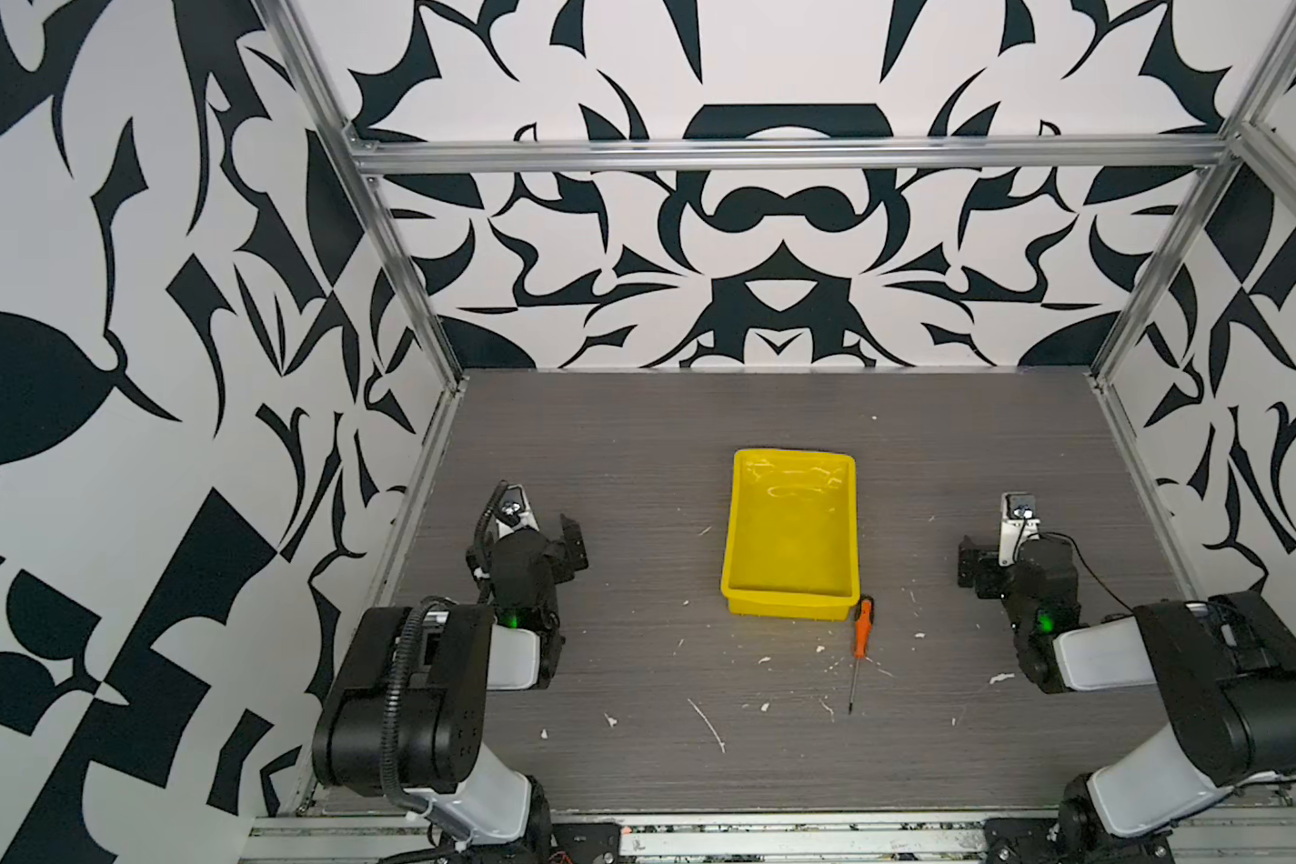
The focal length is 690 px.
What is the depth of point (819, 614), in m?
0.92
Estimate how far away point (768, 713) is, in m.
0.86
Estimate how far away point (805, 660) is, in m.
0.90
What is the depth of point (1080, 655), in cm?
67.0
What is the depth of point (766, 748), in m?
0.83
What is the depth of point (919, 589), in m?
0.97
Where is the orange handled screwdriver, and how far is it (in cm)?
(865, 607), 92.7 cm
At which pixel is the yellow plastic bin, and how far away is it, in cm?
(790, 547), 101.8 cm
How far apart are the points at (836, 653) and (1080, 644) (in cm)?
32.5
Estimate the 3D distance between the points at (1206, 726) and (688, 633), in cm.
60.5
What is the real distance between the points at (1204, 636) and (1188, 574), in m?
0.62
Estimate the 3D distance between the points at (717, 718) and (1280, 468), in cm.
77.4
